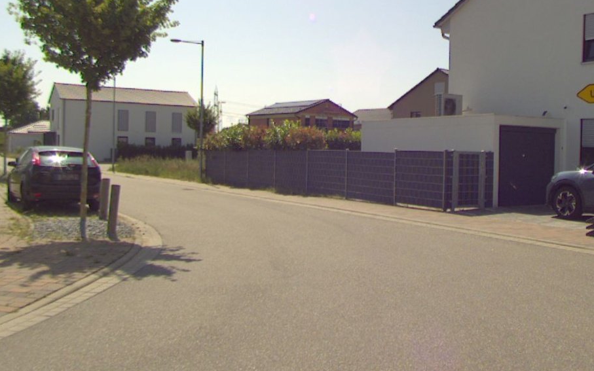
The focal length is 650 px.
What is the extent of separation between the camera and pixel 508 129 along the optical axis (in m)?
17.2

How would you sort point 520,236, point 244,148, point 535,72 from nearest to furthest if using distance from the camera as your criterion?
point 520,236 → point 535,72 → point 244,148

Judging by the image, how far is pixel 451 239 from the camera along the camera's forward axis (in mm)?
11049

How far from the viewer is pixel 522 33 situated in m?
19.5

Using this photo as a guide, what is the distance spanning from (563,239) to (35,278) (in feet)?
26.6

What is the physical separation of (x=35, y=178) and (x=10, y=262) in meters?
6.70

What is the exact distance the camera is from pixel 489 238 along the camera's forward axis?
1116 centimetres

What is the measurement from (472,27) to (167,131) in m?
53.8

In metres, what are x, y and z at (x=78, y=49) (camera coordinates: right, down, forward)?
(-4.10, -2.49, 12.58)

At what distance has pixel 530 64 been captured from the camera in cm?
1926

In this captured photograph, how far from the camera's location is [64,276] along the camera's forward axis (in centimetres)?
810

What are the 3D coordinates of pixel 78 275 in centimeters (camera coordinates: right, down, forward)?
(-264, 105, 820)

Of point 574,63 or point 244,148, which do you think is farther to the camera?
point 244,148

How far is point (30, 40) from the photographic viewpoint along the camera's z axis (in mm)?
12477

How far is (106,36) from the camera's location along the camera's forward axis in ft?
38.9

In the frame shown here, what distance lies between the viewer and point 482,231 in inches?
473

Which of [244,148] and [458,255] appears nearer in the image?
[458,255]

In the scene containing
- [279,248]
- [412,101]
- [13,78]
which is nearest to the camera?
[279,248]

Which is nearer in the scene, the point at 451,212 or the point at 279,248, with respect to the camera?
the point at 279,248

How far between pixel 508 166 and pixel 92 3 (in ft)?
36.5

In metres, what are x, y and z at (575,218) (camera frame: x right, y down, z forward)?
(6.17, 0.69, 13.94)

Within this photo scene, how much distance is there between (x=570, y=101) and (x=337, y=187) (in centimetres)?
738

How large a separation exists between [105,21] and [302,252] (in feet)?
18.2
